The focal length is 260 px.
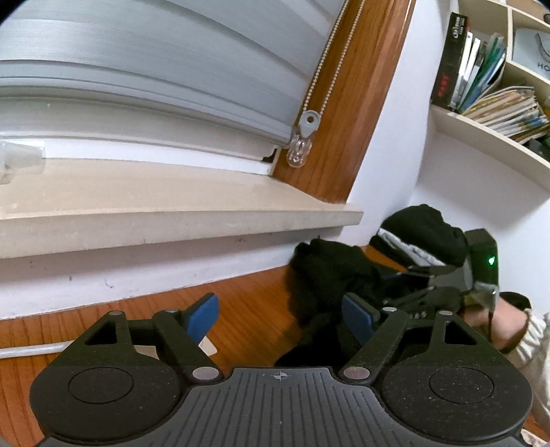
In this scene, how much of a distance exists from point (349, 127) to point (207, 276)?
10.78 inches

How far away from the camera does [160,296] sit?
235 millimetres

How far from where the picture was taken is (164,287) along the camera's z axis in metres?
0.244

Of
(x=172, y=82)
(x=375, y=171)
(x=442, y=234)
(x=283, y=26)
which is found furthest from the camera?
(x=442, y=234)

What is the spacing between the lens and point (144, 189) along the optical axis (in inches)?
7.30

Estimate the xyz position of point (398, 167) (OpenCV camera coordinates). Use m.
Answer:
(0.301, -0.171, 0.628)

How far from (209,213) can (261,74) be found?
0.204 metres

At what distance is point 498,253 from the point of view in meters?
0.700

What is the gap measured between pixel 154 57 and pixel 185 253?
202 millimetres

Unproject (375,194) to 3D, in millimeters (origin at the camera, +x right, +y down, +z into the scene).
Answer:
(209, -88, 575)

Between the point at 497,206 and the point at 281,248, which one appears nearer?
the point at 281,248

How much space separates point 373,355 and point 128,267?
218 mm

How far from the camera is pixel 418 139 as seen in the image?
0.666 meters

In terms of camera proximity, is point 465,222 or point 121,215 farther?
point 465,222

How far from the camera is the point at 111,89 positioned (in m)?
0.166

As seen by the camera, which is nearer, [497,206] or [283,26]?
[283,26]

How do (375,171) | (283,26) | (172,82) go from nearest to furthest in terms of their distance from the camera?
(172,82) → (283,26) → (375,171)

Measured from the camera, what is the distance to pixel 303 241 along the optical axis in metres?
0.410

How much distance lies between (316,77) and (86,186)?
0.335 m

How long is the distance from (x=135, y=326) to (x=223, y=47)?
281mm

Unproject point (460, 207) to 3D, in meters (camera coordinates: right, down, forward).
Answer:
(0.640, -0.090, 0.786)

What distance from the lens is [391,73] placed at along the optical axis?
33.6cm

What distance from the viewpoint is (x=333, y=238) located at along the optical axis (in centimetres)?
49.4
